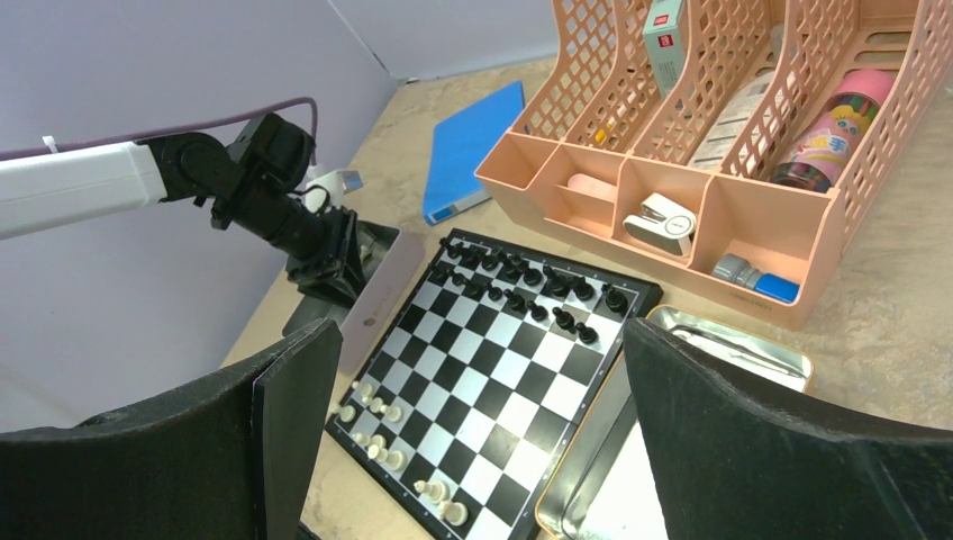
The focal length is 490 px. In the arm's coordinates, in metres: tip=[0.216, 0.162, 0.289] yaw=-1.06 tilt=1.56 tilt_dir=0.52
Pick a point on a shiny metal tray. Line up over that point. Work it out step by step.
Shiny metal tray: at (597, 505)
Going straight down, the gripper lands at: (690, 508)
Offset right in the image ≈ -0.067 m
Offset up in the image ≈ 0.011 m
Image right, in the arm's axes = (cos(yaw), sin(yaw)) = (cos(-1.06), sin(-1.06)) = (0.489, -0.872)
Image up, in the arm's axes = (-sin(yaw), cos(yaw)) = (0.872, 0.489)
Move = offset right * image right + offset up * image up = -0.067 * (0.489, -0.872) + 0.011 * (0.872, 0.489) = (-0.023, 0.064) m
New position = tip + move = (0.216, 0.162) + (-0.023, 0.064) = (0.193, 0.226) m
Length of the move = sqrt((-0.023)^2 + 0.064^2) = 0.068 m
Lined up before the move (within 0.02 m)? 0.068 >= 0.02, so no
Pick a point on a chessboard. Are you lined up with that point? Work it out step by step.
Chessboard: at (454, 421)
Going straight down, the gripper lands at: (690, 508)
Offset right in the image ≈ -0.192 m
Offset up in the image ≈ 0.099 m
Image right, in the arm's axes = (cos(yaw), sin(yaw)) = (cos(-1.06), sin(-1.06)) = (0.489, -0.872)
Image up, in the arm's axes = (-sin(yaw), cos(yaw)) = (0.872, 0.489)
Move = offset right * image right + offset up * image up = -0.192 * (0.489, -0.872) + 0.099 * (0.872, 0.489) = (-0.008, 0.216) m
New position = tip + move = (0.216, 0.162) + (-0.008, 0.216) = (0.208, 0.378) m
Length of the move = sqrt((-0.008)^2 + 0.216^2) = 0.216 m
Lined up (within 0.02 m)? 0.216 >= 0.02, so no
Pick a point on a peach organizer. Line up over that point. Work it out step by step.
Peach organizer: at (597, 128)
Going straight down, the gripper lands at: (690, 508)
Offset right in the image ≈ 0.003 m
Offset up in the image ≈ 0.384 m
Image right, in the arm's axes = (cos(yaw), sin(yaw)) = (cos(-1.06), sin(-1.06)) = (0.489, -0.872)
Image up, in the arm's axes = (-sin(yaw), cos(yaw)) = (0.872, 0.489)
Move = offset right * image right + offset up * image up = 0.003 * (0.489, -0.872) + 0.384 * (0.872, 0.489) = (0.336, 0.185) m
New position = tip + move = (0.216, 0.162) + (0.336, 0.185) = (0.552, 0.347) m
Length of the move = sqrt(0.336^2 + 0.185^2) = 0.384 m
Lined up before the move (within 0.02 m)? 0.384 >= 0.02, so no
